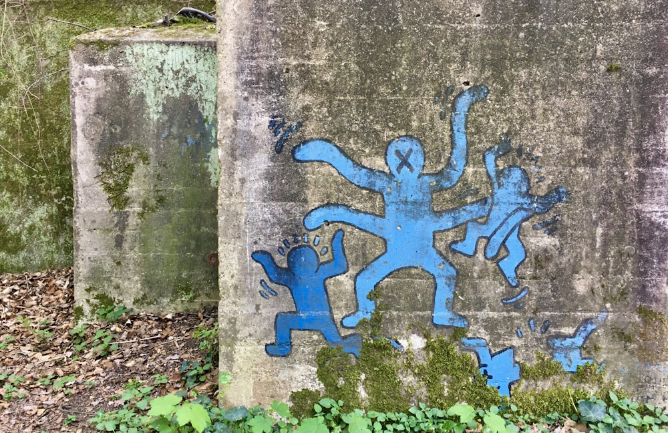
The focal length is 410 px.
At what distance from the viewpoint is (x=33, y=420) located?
330cm

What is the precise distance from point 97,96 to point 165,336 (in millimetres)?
2608

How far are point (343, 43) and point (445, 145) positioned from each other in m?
1.07

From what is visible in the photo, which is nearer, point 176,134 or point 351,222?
point 351,222

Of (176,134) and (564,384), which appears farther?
(176,134)

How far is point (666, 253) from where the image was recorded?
3.02 meters

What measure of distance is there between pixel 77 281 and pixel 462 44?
4494 mm

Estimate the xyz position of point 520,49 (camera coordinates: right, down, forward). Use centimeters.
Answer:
(136, -121, 298)

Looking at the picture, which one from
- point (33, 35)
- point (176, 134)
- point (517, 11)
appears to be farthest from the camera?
point (33, 35)

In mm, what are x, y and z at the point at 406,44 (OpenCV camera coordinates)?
(533, -1266, 3008)

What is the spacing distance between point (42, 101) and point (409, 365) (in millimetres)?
5691

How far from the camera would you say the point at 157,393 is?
11.5 ft

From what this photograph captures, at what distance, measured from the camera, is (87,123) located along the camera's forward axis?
14.1ft

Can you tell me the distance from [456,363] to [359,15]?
2703 millimetres

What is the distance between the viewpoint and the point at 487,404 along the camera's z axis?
311 cm

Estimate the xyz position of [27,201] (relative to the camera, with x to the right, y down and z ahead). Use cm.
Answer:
(-410, -20, 545)

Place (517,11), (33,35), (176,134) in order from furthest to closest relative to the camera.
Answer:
(33,35)
(176,134)
(517,11)

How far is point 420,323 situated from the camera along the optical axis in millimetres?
3125

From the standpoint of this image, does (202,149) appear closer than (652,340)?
No

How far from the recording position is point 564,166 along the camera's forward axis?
3.03 meters

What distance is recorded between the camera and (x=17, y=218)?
545 centimetres

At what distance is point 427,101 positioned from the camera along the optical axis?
3029 millimetres

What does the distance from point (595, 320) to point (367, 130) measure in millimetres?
2232
